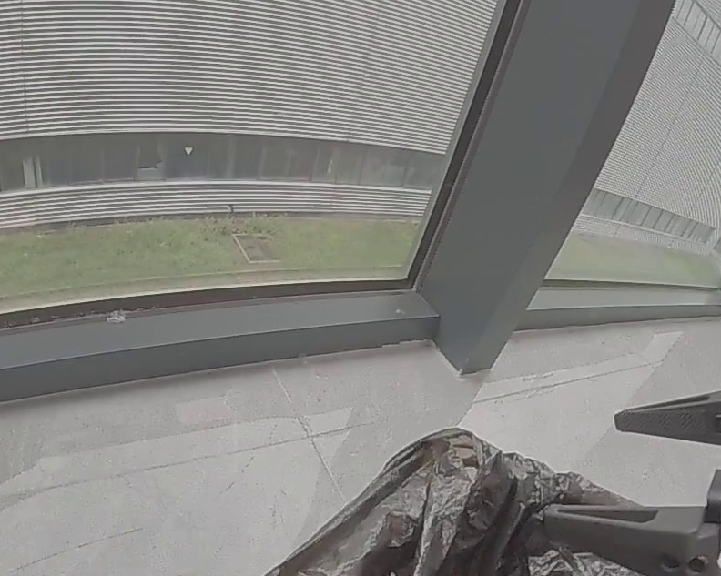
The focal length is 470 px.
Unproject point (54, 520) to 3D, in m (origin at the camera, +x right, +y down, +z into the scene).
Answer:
(-0.256, 0.185, 0.307)

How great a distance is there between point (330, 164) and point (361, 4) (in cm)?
17.7

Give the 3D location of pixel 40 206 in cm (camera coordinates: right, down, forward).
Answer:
(-30.6, -9.8, 40.9)

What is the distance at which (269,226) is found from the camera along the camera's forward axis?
0.561m

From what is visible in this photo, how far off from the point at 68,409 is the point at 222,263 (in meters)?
0.245

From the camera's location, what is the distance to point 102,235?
0.458 m

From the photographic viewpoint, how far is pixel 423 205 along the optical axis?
66.0 centimetres

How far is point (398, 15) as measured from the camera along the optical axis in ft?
1.643

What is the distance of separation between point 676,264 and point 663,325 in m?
0.197

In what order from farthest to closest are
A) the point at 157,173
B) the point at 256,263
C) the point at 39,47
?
the point at 256,263, the point at 157,173, the point at 39,47

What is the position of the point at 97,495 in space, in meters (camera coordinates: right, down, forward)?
(-0.229, 0.173, 0.341)

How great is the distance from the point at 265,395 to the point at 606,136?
1.546ft

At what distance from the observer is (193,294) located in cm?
54.9

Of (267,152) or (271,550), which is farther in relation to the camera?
(267,152)

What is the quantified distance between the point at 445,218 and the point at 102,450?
0.510m

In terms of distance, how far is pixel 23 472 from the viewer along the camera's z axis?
333 millimetres

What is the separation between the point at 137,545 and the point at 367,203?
0.473m

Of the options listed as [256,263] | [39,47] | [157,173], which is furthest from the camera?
[256,263]

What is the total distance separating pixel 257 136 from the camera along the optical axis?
1.635 ft

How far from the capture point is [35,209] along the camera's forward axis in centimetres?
40.6

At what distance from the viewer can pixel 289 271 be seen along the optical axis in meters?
0.611

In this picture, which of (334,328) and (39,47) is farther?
(334,328)
